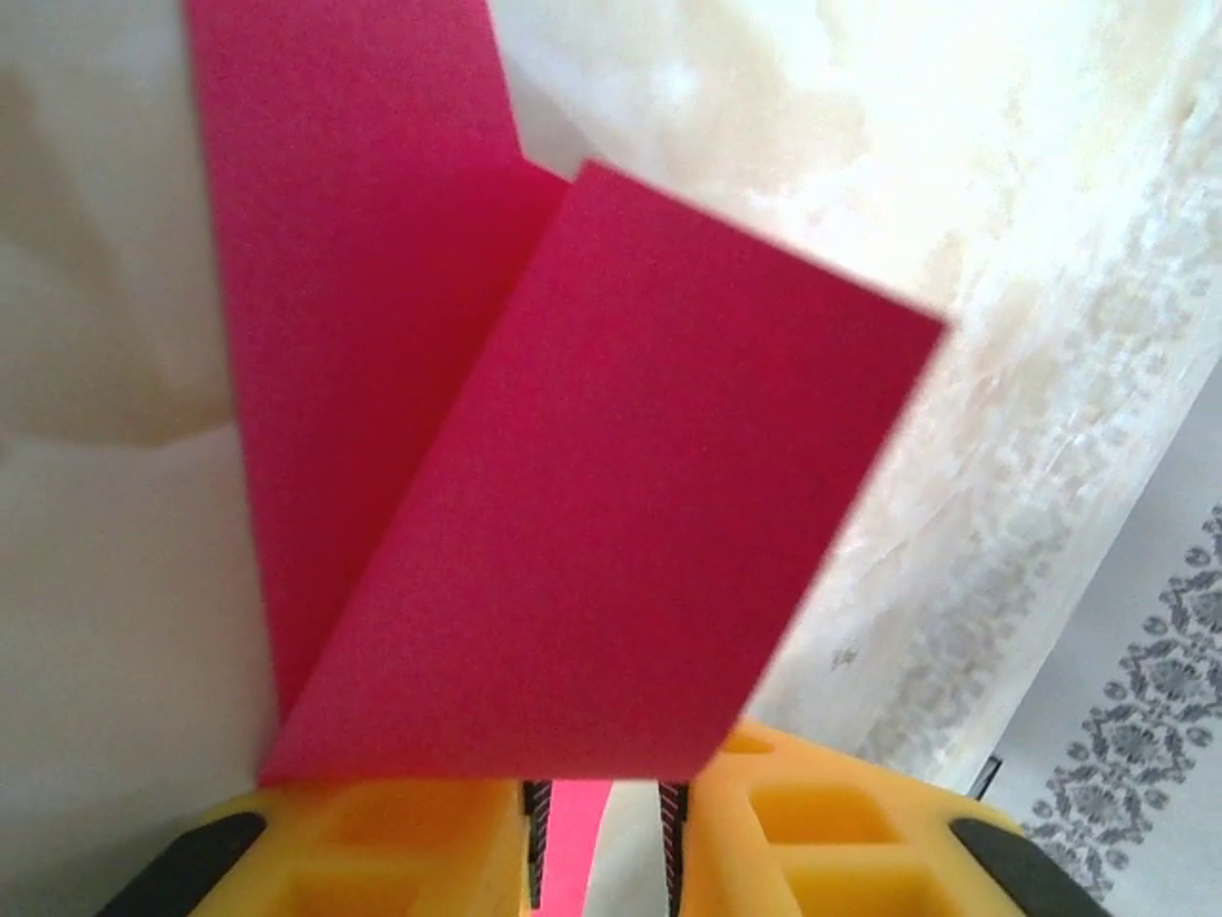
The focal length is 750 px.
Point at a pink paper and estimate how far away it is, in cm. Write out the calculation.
Location: (634, 488)
Edges: (427, 458), (775, 641)
Size in pixels = √((775 − 427)² + (641 − 458)²) = 393 px
Physical size ≈ 3.3 cm
Depth = focal length × physical size / size in pixels = 750 × 3.3 / 393 = 6.3 cm
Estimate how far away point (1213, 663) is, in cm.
53.3
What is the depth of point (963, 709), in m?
0.35
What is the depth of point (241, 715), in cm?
6.3
